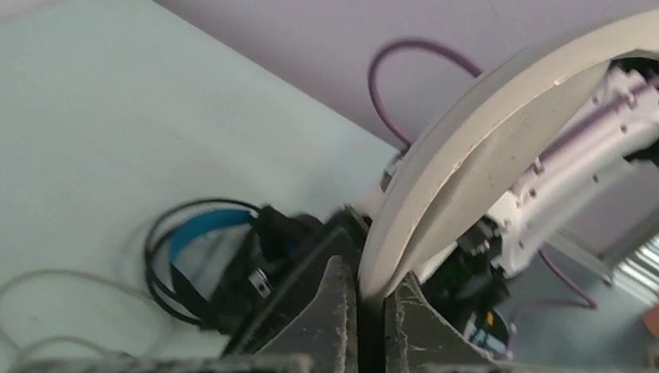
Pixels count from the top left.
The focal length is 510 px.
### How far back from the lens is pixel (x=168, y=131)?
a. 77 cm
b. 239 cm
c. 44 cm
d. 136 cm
a

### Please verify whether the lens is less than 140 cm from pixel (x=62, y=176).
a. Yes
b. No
a

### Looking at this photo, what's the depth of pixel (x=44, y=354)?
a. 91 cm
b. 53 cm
b

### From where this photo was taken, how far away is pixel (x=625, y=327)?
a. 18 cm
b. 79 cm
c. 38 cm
b

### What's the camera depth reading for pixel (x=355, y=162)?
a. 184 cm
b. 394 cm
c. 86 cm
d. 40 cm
c

